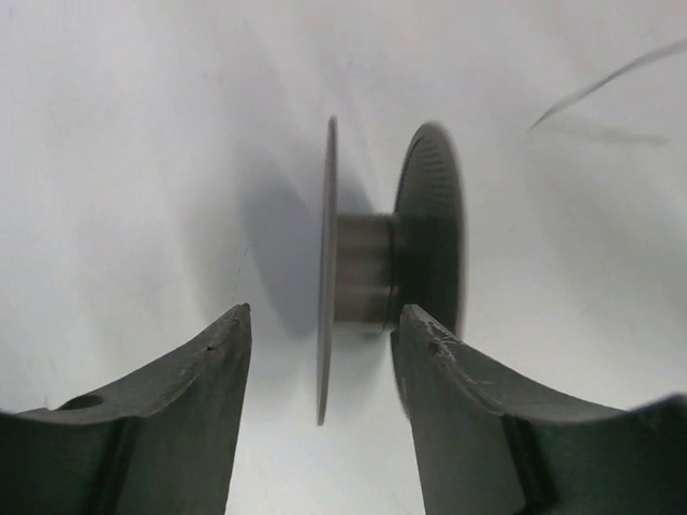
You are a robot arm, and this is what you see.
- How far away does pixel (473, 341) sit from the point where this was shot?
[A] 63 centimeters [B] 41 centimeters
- [B]
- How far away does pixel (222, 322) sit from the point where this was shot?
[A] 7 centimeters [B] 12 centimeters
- [B]
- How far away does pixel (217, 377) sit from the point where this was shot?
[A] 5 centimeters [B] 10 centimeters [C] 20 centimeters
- [B]
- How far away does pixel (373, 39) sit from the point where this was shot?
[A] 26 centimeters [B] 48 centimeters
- [B]
